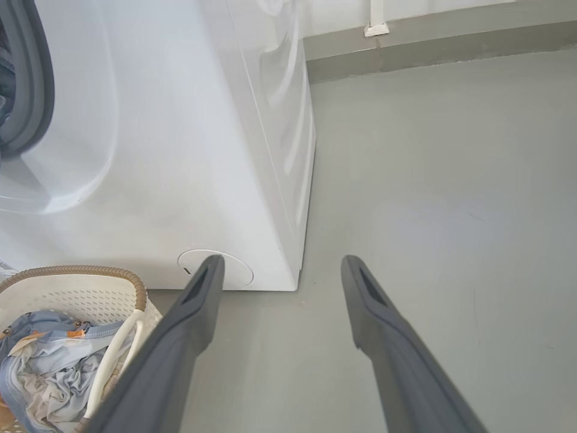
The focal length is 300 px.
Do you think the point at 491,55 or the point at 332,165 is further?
the point at 491,55

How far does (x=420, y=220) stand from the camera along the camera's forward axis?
1.550 feet

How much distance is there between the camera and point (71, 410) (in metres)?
0.355

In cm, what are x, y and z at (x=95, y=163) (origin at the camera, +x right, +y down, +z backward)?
(-19.5, -5.3, -28.5)

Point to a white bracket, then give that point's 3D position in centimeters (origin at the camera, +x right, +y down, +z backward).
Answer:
(376,27), at (24.9, -53.3, -83.5)

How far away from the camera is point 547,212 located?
43.6 cm

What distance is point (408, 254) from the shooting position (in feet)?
1.439

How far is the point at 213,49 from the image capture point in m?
0.184

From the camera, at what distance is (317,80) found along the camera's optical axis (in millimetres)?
850

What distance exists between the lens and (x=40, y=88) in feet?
0.766

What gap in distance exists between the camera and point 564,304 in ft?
1.152

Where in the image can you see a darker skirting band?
(459, 51)

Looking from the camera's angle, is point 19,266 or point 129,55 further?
point 19,266

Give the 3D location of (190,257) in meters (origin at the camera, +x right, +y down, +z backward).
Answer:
(-0.127, 0.053, -0.375)

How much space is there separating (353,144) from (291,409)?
0.499 meters

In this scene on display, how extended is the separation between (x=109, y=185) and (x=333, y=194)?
0.373 metres

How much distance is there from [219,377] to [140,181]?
26.4 cm

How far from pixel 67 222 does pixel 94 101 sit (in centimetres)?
18.5

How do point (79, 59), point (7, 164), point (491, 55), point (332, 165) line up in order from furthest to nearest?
point (491, 55), point (332, 165), point (7, 164), point (79, 59)
